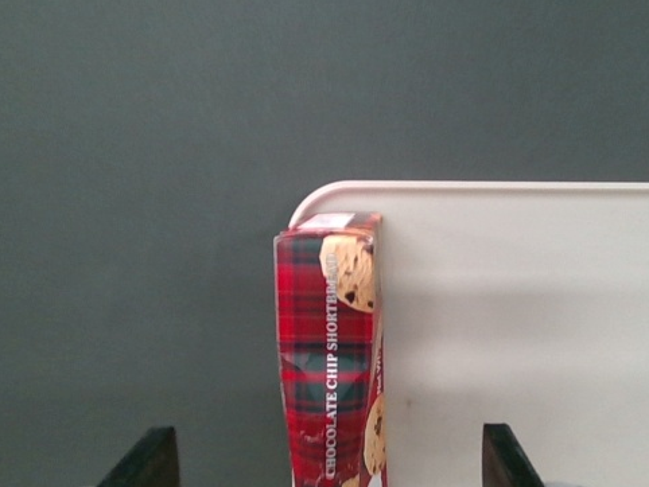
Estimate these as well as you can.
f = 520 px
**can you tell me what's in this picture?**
a red tartan box of chocolate chip shortbread sits at the left edge of a pale tray on a dark grey surface, with two dark gripper fingers at the bottom of the view.

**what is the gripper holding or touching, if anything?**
it doesn't seem to be holding or touching anything.

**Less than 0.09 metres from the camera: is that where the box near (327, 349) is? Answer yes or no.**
No.

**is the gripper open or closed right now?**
it looks open

